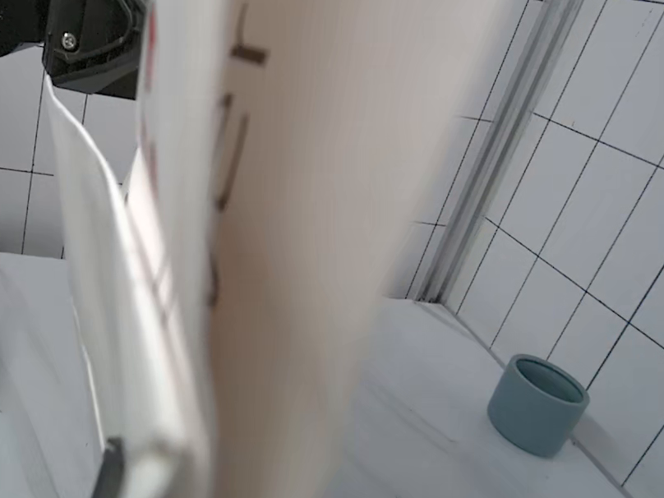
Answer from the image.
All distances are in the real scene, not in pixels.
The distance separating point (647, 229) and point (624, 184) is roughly 0.05 meters.
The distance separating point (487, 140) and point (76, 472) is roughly 0.71 meters.
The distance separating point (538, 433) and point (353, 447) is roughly 0.21 meters.
